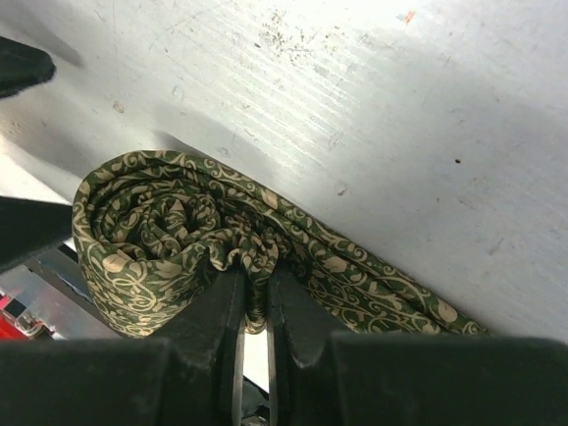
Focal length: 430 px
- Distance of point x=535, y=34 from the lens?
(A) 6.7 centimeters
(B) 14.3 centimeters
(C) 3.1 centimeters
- A
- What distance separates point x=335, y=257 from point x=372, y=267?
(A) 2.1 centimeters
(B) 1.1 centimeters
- B
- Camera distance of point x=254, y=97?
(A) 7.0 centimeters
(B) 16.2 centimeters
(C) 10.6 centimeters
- C
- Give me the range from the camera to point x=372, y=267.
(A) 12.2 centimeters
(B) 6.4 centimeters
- A
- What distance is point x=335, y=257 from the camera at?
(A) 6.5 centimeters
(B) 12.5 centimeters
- B
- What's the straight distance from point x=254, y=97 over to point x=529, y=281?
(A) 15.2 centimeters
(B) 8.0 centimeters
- B
